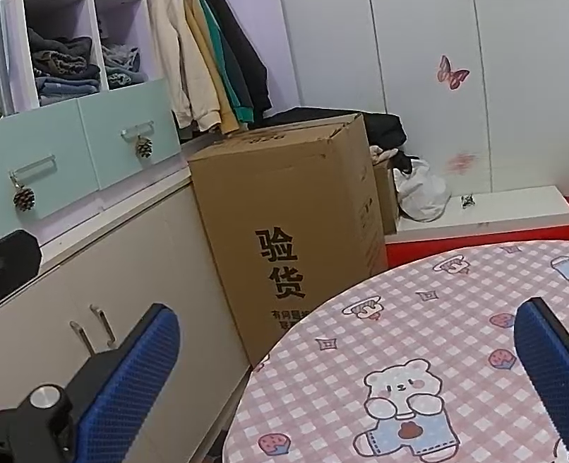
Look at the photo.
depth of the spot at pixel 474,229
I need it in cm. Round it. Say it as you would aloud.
One hundred forty centimetres
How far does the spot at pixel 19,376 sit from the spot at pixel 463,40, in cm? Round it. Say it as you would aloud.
One hundred seventy-one centimetres
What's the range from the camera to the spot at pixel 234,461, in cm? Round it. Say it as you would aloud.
Thirty-five centimetres
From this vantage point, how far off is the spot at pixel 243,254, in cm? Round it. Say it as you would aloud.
One hundred twenty-six centimetres
